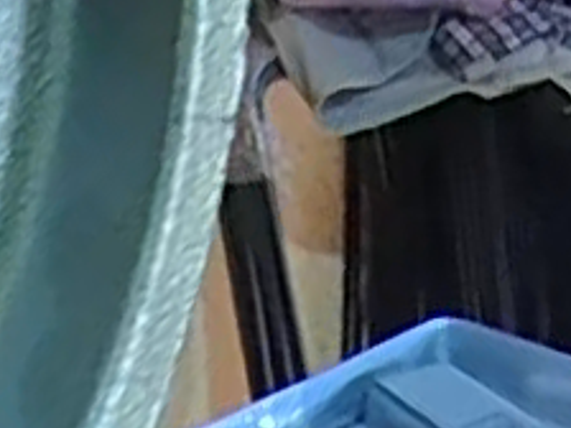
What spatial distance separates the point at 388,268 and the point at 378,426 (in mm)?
1083

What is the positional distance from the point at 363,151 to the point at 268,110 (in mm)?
289

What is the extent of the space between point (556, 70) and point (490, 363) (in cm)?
74.5

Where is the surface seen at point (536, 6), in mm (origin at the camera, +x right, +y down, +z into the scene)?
(256, -212, 1474)

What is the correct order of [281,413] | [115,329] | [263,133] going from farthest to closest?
[263,133] > [281,413] > [115,329]

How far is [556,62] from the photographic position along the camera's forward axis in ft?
4.902

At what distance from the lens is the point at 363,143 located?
1.803 m

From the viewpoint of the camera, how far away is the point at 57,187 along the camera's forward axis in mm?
237

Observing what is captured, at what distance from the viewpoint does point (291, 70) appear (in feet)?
5.026

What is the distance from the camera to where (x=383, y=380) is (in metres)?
0.778

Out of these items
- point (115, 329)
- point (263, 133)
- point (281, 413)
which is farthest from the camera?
point (263, 133)

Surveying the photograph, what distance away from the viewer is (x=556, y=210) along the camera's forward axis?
164.7 centimetres

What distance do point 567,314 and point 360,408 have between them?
0.999 metres

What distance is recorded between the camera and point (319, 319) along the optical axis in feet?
6.281

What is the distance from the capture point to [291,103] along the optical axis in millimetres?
1550

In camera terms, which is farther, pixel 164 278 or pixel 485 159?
pixel 485 159

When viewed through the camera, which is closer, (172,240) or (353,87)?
(172,240)

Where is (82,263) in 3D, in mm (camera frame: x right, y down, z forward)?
(-32, 8, 233)

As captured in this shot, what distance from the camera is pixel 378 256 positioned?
184.6cm

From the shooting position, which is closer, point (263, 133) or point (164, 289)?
point (164, 289)

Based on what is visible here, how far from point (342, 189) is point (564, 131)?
349 millimetres

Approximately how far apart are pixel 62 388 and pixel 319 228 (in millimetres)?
1622

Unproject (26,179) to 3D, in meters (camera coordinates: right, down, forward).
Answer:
(-0.042, -0.006, 0.239)
